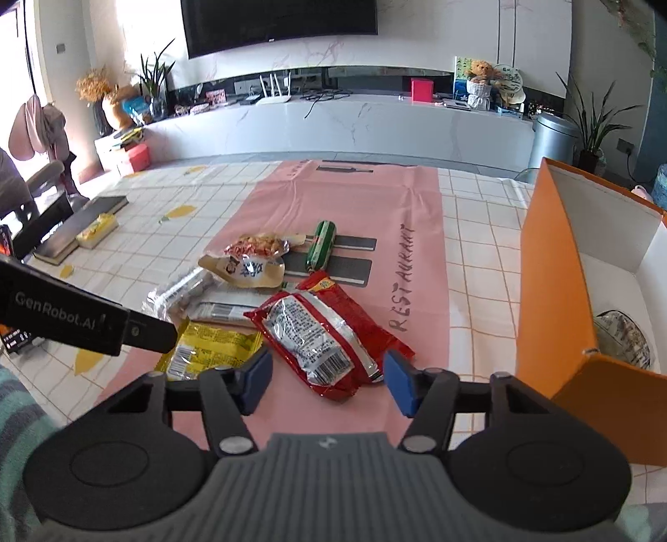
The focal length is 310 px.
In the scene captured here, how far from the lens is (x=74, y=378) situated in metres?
0.233

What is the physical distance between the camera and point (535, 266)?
0.253 meters

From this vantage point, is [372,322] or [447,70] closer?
[372,322]

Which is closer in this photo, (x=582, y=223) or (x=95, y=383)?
(x=95, y=383)

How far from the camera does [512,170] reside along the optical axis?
4.806 ft

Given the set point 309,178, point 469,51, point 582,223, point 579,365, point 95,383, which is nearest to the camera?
point 579,365

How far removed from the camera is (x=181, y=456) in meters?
0.047

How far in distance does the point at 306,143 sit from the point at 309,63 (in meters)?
0.527

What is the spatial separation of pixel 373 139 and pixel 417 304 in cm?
151.5

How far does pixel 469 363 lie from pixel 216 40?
6.834ft

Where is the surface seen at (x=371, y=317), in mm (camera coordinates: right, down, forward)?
(38, 33, 283)

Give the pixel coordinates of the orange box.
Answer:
(555, 284)

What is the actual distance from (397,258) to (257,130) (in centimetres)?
164.3

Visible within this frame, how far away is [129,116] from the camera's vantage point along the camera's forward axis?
1.719 metres

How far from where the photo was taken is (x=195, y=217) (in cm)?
44.1

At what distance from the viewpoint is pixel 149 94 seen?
1666mm

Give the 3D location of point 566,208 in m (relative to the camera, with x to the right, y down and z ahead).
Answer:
(0.305, -0.094, 0.310)

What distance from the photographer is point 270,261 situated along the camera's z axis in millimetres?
310

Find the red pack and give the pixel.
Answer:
(321, 338)
